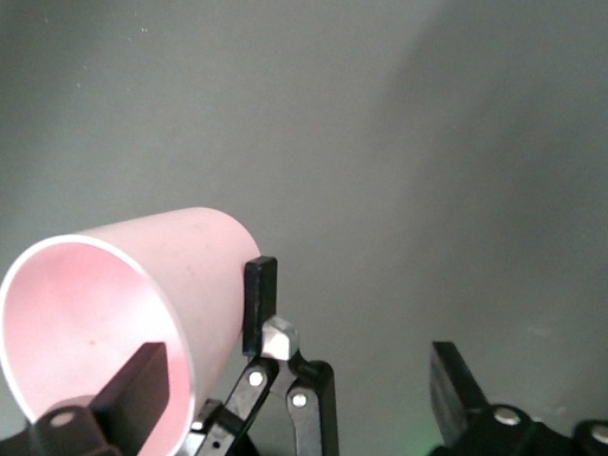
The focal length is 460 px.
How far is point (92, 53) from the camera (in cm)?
48.9
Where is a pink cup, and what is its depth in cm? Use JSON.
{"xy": [95, 293], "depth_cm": 19.4}
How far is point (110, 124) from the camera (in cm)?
51.6
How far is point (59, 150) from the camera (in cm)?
53.0
